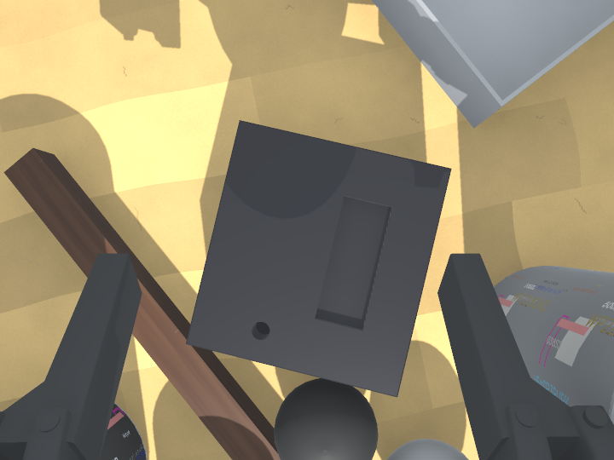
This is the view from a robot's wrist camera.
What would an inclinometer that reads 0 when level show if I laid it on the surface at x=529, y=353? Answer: 90°
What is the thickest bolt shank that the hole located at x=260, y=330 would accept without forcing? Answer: 0.007 m
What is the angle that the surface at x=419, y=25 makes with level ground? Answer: 90°
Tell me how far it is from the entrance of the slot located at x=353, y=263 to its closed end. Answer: 0.003 m
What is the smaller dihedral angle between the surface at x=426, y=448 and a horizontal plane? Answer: 79°
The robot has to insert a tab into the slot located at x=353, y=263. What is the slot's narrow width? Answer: 0.018 m
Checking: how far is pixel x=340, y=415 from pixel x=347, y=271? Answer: 0.056 m
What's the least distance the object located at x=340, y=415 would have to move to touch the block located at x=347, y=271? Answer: 0.006 m
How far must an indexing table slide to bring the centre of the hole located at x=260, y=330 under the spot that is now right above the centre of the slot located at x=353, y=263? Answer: 0.042 m
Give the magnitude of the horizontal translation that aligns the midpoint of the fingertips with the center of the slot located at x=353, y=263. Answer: 0.020 m
